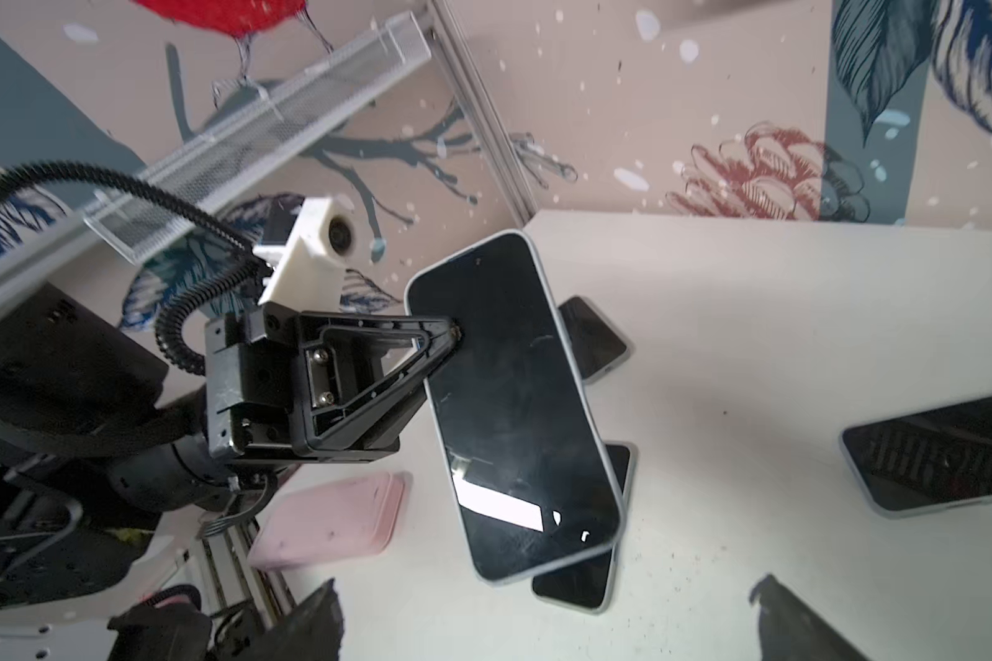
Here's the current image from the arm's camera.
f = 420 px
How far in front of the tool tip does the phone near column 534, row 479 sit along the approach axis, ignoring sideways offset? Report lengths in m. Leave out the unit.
0.085
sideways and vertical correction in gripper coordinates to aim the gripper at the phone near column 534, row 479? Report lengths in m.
left 0.008, then down 0.038
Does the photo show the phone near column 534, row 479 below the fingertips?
No
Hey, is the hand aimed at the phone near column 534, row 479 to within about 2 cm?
No
